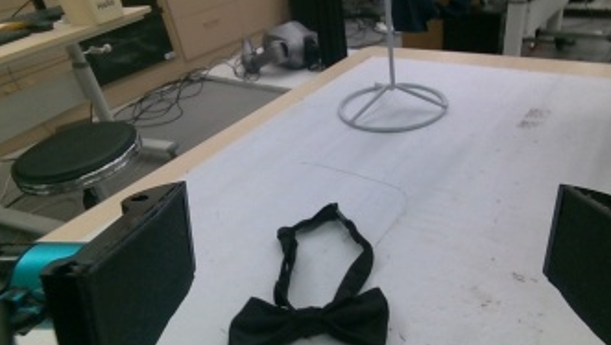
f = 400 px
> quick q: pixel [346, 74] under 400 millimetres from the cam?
no
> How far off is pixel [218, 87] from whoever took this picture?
Somewhere near 2610 millimetres.
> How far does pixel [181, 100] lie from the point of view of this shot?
Depth: 2523 millimetres.
